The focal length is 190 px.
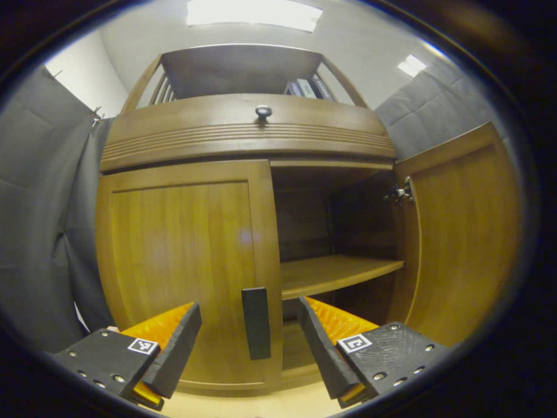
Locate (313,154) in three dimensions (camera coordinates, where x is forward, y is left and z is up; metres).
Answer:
(0.290, -0.060, 0.100)

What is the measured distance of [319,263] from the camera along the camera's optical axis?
1.472 feet

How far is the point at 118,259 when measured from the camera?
0.596 ft

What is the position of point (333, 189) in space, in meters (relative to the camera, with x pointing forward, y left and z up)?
(0.574, -0.177, 0.070)

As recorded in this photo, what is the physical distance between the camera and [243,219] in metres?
0.243

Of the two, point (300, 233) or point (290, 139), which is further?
point (300, 233)

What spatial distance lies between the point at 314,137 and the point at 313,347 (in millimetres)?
309

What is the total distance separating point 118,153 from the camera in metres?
0.203

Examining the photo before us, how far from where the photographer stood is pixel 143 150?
0.712ft

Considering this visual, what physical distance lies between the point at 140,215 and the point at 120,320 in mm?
207

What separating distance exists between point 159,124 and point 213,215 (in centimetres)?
20.2

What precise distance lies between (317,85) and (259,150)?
494mm

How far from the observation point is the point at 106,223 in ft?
0.597

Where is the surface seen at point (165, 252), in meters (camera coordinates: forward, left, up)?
(0.208, 0.149, -0.067)

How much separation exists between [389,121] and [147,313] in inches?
61.87

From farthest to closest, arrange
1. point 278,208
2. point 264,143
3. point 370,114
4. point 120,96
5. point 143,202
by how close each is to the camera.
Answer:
1. point 120,96
2. point 278,208
3. point 370,114
4. point 264,143
5. point 143,202

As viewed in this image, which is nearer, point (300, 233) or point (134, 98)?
point (134, 98)

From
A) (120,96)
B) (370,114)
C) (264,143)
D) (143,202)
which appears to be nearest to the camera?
(143,202)

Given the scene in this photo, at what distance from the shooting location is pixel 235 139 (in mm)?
255

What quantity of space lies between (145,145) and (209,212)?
0.543 feet

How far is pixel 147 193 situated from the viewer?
0.209 m

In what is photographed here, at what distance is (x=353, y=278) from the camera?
0.937ft

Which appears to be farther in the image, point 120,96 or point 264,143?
point 120,96
